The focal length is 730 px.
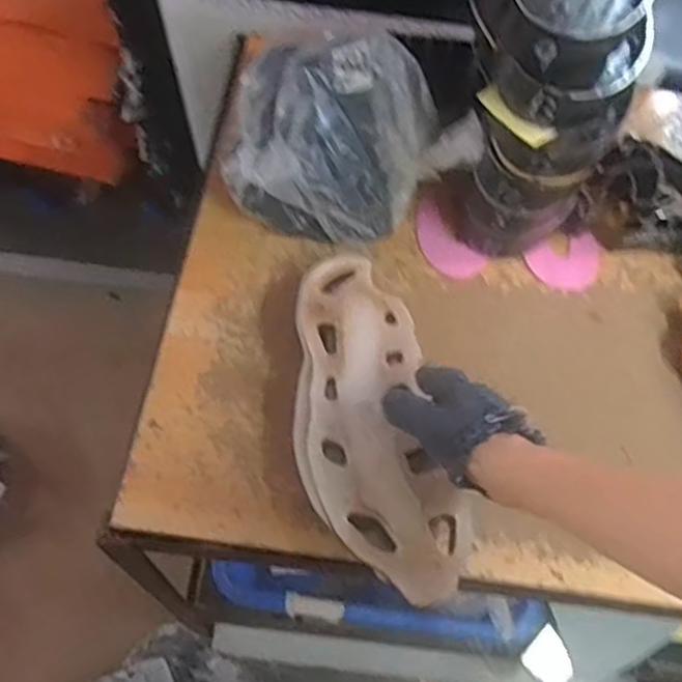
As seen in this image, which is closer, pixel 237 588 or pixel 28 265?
pixel 237 588

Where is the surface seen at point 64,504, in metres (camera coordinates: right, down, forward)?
(-0.495, 0.293, 1.310)

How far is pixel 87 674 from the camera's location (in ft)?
4.121

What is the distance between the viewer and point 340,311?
0.649 m

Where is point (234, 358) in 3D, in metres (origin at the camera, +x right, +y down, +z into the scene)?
(-0.097, 0.016, 0.667)

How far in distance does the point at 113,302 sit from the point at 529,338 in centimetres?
102.4

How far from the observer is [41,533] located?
126.7 cm

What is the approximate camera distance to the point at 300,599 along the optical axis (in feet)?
2.957

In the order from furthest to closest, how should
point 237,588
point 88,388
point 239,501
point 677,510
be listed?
1. point 88,388
2. point 237,588
3. point 239,501
4. point 677,510

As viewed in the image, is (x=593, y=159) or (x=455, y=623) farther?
(x=455, y=623)

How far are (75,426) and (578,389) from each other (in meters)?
1.055

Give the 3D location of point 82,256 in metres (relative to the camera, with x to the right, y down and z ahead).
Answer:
(-0.544, -0.178, 1.537)

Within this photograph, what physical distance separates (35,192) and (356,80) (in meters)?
0.990

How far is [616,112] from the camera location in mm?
641

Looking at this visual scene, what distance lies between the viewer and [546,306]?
717 mm

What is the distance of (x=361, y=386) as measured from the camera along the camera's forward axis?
0.613 meters

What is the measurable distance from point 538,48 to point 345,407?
319 millimetres

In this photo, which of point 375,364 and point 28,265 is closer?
point 375,364

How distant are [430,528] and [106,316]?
3.540 feet

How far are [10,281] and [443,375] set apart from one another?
121.4 cm

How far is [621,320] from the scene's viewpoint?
0.714m

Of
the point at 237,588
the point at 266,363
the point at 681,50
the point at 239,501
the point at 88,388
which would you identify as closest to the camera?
the point at 239,501

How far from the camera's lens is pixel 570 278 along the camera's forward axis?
73.8cm
